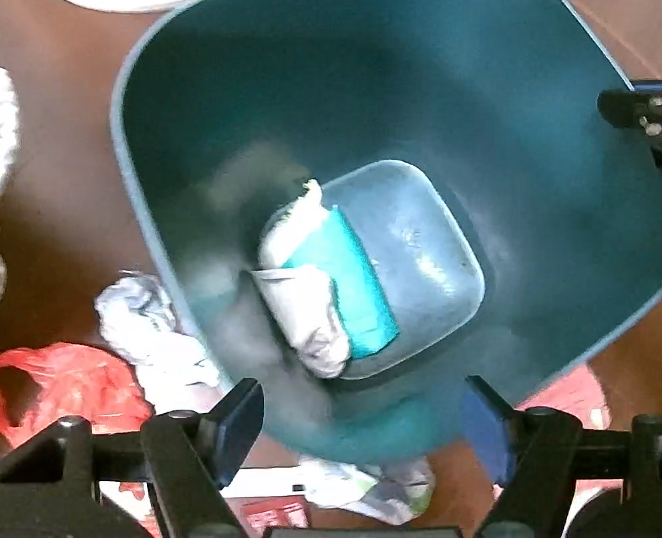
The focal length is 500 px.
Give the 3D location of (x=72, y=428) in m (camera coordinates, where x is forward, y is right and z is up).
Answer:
(0.086, -0.052, -0.032)

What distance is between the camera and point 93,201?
450 millimetres

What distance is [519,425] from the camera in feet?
0.310

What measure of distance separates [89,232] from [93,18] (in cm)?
27.3

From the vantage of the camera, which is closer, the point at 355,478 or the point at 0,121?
the point at 0,121

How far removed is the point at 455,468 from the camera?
453 mm

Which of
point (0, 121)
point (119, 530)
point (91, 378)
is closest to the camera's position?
point (119, 530)

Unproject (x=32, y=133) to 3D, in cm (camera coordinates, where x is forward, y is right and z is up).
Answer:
(45.0, -32.0, 14.2)

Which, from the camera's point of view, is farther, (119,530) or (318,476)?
(318,476)

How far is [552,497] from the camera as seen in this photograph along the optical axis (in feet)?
0.210

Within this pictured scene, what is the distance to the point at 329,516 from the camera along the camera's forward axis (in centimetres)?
41.7

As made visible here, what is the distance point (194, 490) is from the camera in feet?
0.228

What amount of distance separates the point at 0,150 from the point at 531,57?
0.278m

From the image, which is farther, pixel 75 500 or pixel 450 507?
pixel 450 507

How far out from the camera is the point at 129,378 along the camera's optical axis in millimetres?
413

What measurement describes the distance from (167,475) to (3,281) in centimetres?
44.8

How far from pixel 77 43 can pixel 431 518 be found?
63.6 cm

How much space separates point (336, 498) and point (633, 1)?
976 mm

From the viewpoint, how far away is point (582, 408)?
16.20 inches

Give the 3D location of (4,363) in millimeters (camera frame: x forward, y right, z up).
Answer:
(390, -308, -89)

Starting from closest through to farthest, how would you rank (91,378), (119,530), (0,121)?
(119,530) → (0,121) → (91,378)

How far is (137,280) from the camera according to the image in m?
0.415

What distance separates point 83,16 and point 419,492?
2.093ft
